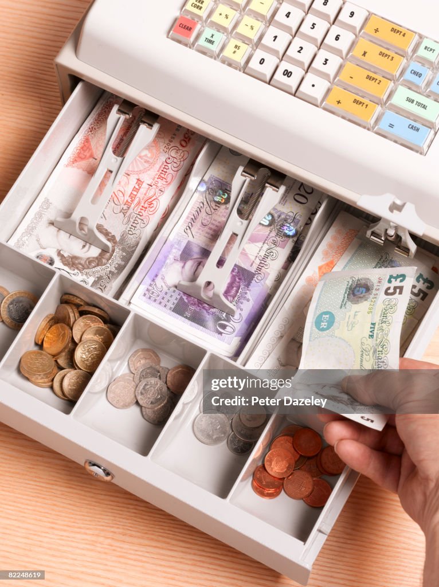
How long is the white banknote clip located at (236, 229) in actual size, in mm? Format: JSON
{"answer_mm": 98}

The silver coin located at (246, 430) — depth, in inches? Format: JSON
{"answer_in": 27.1}

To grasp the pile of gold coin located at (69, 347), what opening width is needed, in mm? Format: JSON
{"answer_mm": 62}

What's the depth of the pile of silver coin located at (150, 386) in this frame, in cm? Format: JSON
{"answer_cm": 69.2}

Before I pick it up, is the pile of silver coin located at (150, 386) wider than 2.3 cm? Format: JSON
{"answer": true}

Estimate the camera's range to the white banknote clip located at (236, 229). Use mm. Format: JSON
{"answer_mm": 694}

